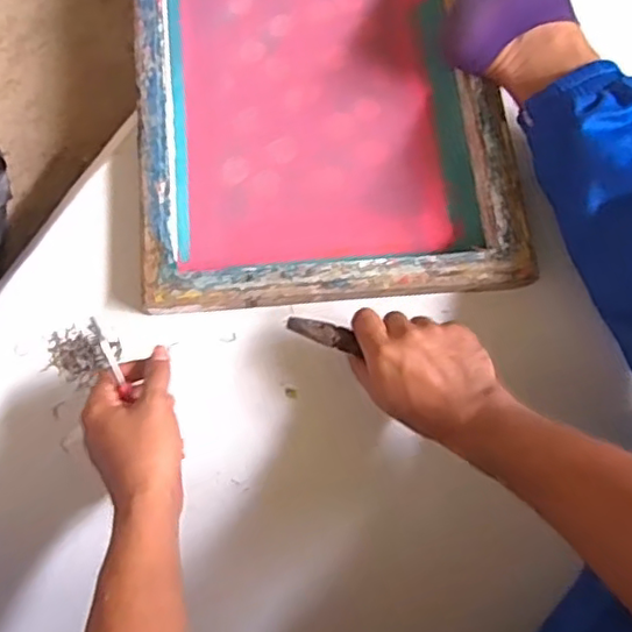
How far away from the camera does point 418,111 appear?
68.1cm

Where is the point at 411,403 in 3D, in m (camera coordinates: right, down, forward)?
(0.071, 0.063, 0.548)

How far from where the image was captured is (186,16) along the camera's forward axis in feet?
2.279

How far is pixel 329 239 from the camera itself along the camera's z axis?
2.178 ft

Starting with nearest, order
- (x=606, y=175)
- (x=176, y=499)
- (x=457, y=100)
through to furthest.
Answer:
(x=176, y=499) < (x=606, y=175) < (x=457, y=100)

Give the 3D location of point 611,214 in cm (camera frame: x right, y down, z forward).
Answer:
(23.5, -8.4, 56.7)

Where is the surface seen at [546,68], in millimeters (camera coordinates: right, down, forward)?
(211, -229, 629)

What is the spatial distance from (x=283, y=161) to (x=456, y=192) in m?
0.172

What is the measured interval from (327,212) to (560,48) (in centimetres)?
25.9

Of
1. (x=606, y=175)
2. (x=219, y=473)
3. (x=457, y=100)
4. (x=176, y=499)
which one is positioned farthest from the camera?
(x=457, y=100)

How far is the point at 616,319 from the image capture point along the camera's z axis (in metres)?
0.598

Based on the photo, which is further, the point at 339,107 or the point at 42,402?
the point at 339,107

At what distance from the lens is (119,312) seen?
63.8 centimetres

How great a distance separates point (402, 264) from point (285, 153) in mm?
165

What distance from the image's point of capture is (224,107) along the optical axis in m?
0.682

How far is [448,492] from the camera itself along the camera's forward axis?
2.123 ft

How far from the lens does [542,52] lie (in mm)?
627

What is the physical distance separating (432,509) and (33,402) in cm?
36.6

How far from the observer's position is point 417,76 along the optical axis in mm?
688

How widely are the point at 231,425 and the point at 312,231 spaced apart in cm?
19.5

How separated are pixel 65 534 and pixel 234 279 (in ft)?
0.876

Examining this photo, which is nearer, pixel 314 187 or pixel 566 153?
pixel 566 153

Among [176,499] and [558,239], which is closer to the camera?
[176,499]
